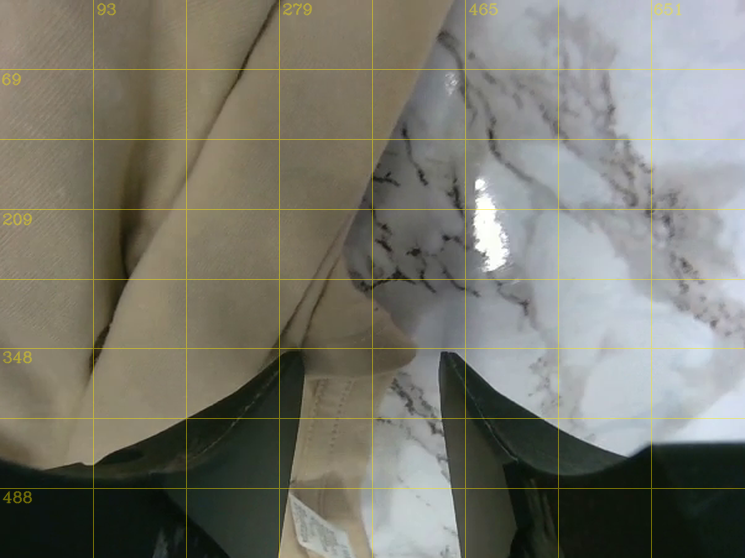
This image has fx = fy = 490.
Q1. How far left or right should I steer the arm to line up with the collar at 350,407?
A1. left 7 mm

